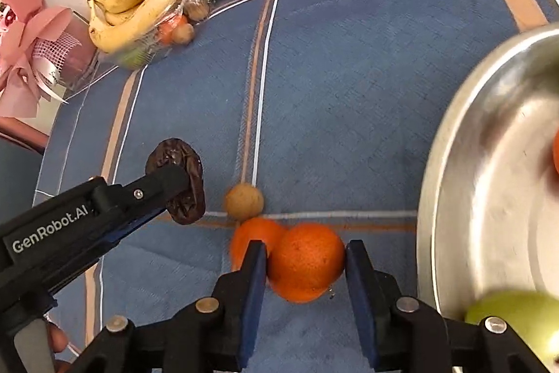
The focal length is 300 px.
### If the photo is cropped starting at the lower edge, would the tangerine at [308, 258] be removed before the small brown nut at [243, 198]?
Yes.

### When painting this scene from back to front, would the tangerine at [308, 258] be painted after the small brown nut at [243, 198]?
Yes.

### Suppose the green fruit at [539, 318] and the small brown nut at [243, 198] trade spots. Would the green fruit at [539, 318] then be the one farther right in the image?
No.

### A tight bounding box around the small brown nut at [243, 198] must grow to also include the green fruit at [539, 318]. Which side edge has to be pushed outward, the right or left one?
Right.

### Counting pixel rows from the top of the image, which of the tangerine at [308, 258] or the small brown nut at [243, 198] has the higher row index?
The tangerine.

